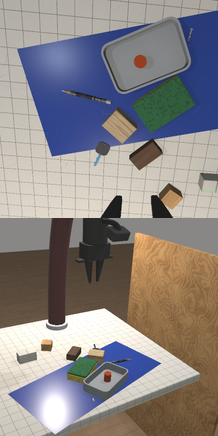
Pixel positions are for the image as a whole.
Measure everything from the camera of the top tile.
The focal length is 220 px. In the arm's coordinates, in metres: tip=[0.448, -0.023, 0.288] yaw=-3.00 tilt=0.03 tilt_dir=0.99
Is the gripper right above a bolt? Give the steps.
Bolt: at (190, 34)
Spot straight below the gripper: (138, 113)
Offset right in the picture: about 0.092 m
Offset up in the picture: about 0.145 m
Picture right, in the arm's axes = (cos(yaw), sin(yaw)) = (cos(-3.00), sin(-3.00)) = (-0.990, -0.141)
Picture up, in the arm's axes = (-sin(yaw), cos(yaw)) = (0.141, -0.990)
Move = offset right * picture right + offset up * picture up = 0.092 * (-0.990, -0.141) + 0.145 * (0.141, -0.990) = (-0.071, -0.157) m
Target = tip + move = (0.448, -0.023) + (-0.071, -0.157) = (0.377, -0.180) m
Length of the move = sqrt((-0.071)^2 + (-0.157)^2) = 0.172 m
Lined up (within 0.02 m)? 0.172 >= 0.02, so no
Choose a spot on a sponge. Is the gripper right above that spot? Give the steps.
Sponge: at (163, 103)
Spot straight below the gripper: (138, 113)
Offset right in the picture: about 0.046 m
Offset up in the picture: about 0.025 m
Picture right, in the arm's axes = (cos(yaw), sin(yaw)) = (cos(-3.00), sin(-3.00)) = (-0.990, -0.141)
Picture up, in the arm's axes = (-sin(yaw), cos(yaw)) = (0.141, -0.990)
Move = offset right * picture right + offset up * picture up = 0.046 * (-0.990, -0.141) + 0.025 * (0.141, -0.990) = (-0.042, -0.031) m
Target = tip + move = (0.448, -0.023) + (-0.042, -0.031) = (0.406, -0.054) m
Length of the move = sqrt((-0.042)^2 + (-0.031)^2) = 0.052 m
Lined up (within 0.02 m)? 0.052 >= 0.02, so no
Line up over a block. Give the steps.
Block: at (120, 125)
Spot straight below the gripper: (138, 113)
Offset right in the picture: about -0.036 m
Offset up in the picture: about -0.016 m
Picture right, in the arm's axes = (cos(yaw), sin(yaw)) = (cos(-3.00), sin(-3.00)) = (-0.990, -0.141)
Picture up, in the arm's axes = (-sin(yaw), cos(yaw)) = (0.141, -0.990)
Move = offset right * picture right + offset up * picture up = -0.036 * (-0.990, -0.141) + (-0.016) * (0.141, -0.990) = (0.033, 0.021) m
Target = tip + move = (0.448, -0.023) + (0.033, 0.021) = (0.481, -0.002) m
Length of the move = sqrt(0.033^2 + 0.021^2) = 0.039 m
Lined up before the move (within 0.02 m)? 0.039 >= 0.02, so no
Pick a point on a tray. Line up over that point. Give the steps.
Tray: at (156, 50)
Spot straight below the gripper: (138, 113)
Offset right in the picture: about 0.033 m
Offset up in the picture: about 0.119 m
Picture right, in the arm's axes = (cos(yaw), sin(yaw)) = (cos(-3.00), sin(-3.00)) = (-0.990, -0.141)
Picture up, in the arm's axes = (-sin(yaw), cos(yaw)) = (0.141, -0.990)
Move = offset right * picture right + offset up * picture up = 0.033 * (-0.990, -0.141) + 0.119 * (0.141, -0.990) = (-0.016, -0.122) m
Target = tip + move = (0.448, -0.023) + (-0.016, -0.122) = (0.432, -0.145) m
Length of the move = sqrt((-0.016)^2 + (-0.122)^2) = 0.123 m
Lined up before the move (within 0.02 m)? 0.123 >= 0.02, so no
